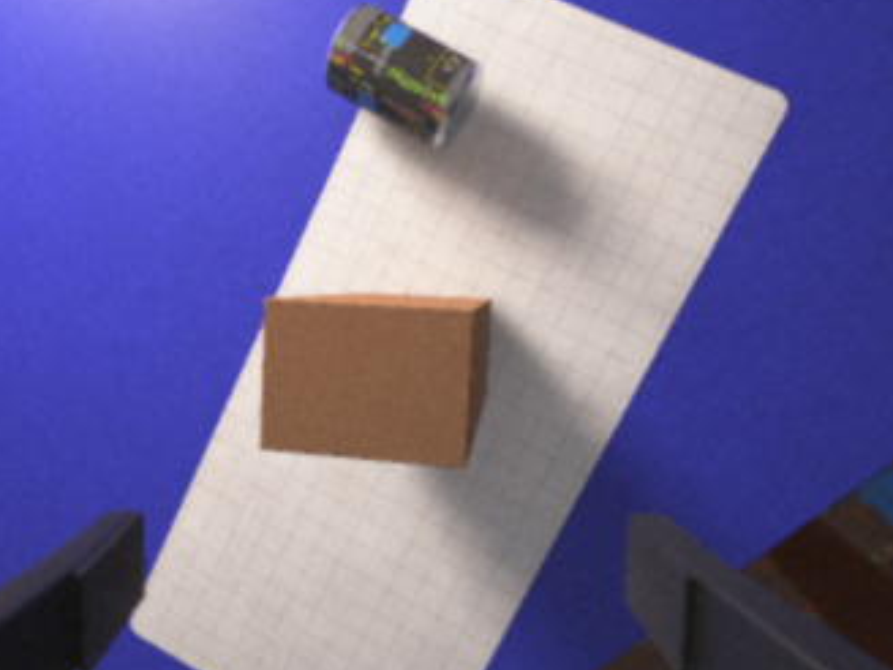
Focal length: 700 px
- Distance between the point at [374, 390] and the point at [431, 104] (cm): 26
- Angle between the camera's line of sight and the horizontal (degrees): 83
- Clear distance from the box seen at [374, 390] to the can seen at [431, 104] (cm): 12
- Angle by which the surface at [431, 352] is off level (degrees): 0
